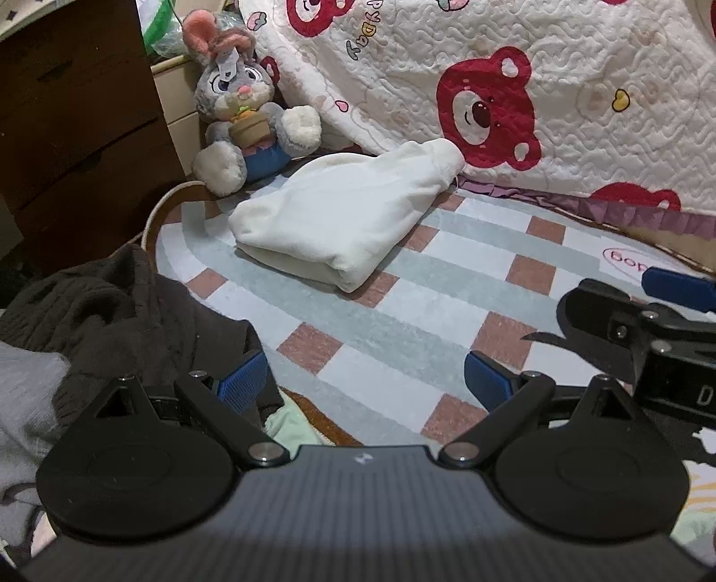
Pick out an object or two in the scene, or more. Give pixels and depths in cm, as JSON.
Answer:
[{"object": "checked rug", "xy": [403, 323], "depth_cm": 41.5}, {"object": "quilt", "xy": [560, 90], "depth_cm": 43.5}, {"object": "folded white garment", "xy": [340, 220], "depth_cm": 47.8}, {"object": "plush rabbit", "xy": [242, 112], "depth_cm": 63.1}, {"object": "dark brown knit garment", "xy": [112, 314], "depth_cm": 27.5}]

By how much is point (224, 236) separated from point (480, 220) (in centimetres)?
48.0

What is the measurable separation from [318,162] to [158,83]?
485 mm

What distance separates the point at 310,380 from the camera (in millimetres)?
366

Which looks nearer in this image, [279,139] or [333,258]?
[333,258]

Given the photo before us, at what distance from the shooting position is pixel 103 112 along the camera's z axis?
38.2cm

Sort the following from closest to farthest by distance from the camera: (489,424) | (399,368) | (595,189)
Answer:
(489,424)
(399,368)
(595,189)

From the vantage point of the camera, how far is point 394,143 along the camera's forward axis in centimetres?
72.9

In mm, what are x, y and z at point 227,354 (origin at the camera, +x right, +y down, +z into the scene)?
(-137, 79, 316)

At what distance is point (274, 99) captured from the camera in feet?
2.553

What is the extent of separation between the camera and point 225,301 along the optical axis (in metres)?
0.480

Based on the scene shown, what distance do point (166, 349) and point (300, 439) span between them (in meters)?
0.154

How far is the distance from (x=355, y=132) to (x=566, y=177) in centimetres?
47.7

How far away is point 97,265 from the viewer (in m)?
0.324

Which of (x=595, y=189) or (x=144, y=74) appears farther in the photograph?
(x=595, y=189)

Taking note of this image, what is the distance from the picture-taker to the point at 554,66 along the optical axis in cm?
41.7

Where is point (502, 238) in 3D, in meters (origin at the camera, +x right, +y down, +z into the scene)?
(0.232, -0.064, 0.519)

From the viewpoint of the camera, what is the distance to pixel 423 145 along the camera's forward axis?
61.7 centimetres
